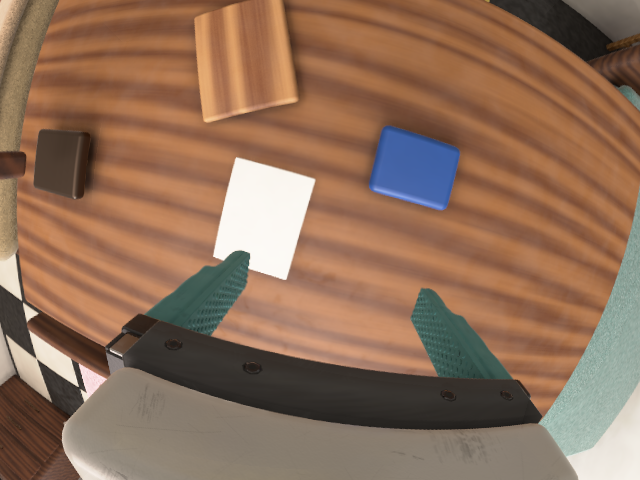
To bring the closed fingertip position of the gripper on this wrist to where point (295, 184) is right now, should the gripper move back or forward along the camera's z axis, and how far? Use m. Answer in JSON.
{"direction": "forward", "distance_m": 0.152}

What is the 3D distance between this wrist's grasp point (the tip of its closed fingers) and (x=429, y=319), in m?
0.063

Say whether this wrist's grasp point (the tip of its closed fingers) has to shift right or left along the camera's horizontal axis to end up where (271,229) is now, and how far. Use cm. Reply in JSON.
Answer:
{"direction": "left", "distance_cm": 6.7}

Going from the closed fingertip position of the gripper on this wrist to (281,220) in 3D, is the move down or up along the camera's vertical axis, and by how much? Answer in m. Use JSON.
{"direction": "up", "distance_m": 0.054}

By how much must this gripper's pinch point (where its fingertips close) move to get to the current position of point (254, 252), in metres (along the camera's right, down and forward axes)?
(-0.090, -0.015, 0.172)

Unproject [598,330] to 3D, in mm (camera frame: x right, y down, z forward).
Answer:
(944, 307, 634)

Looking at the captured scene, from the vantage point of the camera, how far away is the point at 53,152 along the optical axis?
29.7 cm

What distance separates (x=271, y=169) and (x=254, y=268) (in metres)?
0.124

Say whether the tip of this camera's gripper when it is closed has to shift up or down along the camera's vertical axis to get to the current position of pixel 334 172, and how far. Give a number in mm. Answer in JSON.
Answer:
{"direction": "up", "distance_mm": 109}

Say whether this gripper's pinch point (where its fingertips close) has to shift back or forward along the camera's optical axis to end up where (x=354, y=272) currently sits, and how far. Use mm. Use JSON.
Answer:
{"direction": "forward", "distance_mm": 176}

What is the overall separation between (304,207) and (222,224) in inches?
4.12

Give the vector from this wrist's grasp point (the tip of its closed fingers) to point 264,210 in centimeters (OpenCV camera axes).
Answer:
(-7.5, -6.6, 16.0)

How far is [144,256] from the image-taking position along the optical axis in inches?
14.40

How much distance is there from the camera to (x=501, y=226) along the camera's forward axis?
13.34 inches

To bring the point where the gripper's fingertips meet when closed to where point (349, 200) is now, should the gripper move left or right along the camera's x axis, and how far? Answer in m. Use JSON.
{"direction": "right", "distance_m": 0.026}

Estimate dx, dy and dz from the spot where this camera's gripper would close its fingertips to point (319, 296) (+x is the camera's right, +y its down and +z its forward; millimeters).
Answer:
(-9, 41, 185)

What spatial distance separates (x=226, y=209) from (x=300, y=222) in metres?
0.093

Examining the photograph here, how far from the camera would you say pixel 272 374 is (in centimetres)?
6.3

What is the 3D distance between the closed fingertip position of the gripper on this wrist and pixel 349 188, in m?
0.180

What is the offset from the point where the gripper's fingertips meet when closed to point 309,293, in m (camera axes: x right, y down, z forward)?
(-0.022, 0.037, 0.184)
